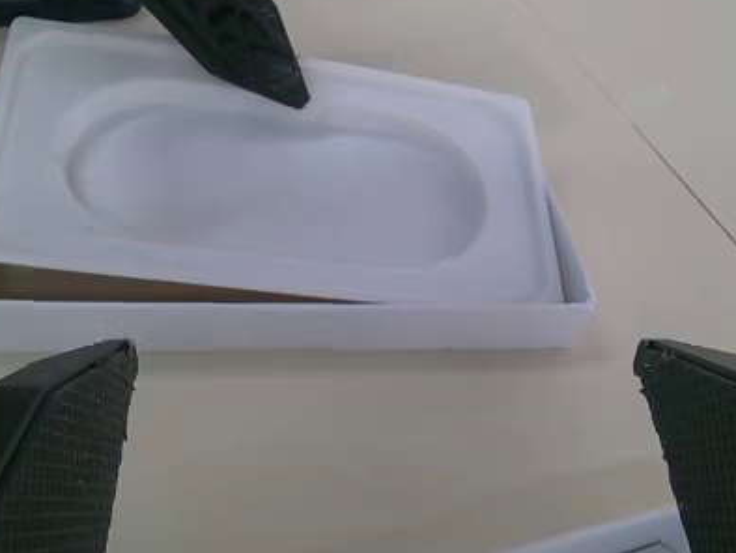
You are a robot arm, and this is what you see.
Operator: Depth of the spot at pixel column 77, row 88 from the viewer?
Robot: I'd say 22.1 centimetres.
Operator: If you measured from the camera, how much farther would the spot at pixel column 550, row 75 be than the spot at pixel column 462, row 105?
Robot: Looks like 5.5 centimetres.
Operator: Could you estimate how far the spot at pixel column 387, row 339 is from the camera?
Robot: 20.1 centimetres.
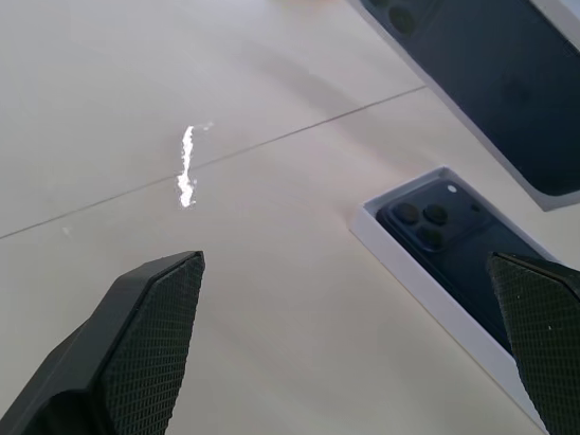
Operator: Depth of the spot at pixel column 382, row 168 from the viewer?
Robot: I'd say 29.3 centimetres.
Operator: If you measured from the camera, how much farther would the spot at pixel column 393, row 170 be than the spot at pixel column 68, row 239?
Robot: Looks like 9.2 centimetres.
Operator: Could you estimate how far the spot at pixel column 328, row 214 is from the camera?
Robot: 25.2 centimetres.
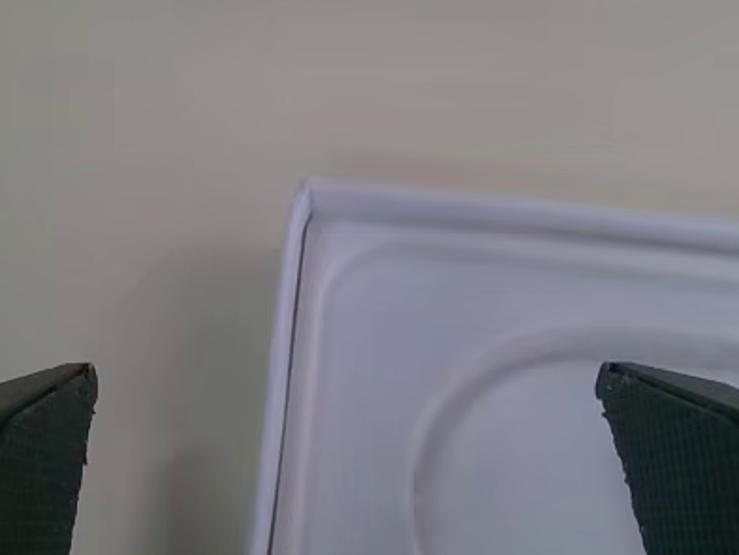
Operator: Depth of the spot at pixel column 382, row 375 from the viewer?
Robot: I'd say 11.9 centimetres.
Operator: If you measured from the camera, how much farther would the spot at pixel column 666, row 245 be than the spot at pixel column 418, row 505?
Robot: Looks like 2.2 centimetres.
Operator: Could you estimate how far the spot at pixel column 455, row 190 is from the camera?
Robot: 13.3 centimetres.
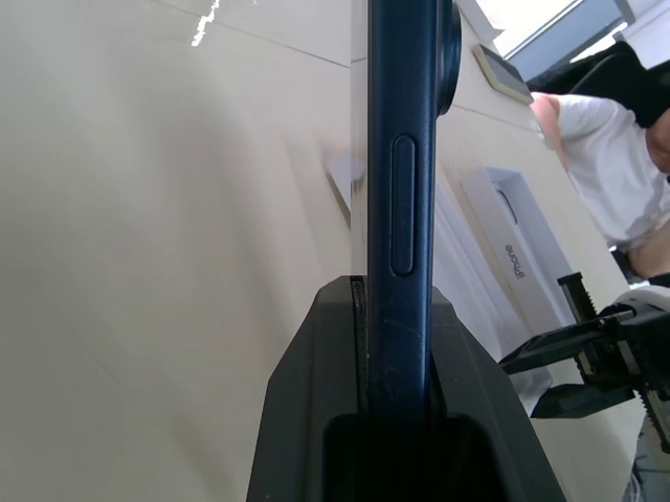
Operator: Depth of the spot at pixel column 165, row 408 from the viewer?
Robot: I'd say 13.1 centimetres.
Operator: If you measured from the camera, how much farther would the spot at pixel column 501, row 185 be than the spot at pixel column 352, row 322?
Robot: Looks like 35.3 centimetres.
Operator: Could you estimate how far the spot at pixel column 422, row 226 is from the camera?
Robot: 6.2 centimetres.
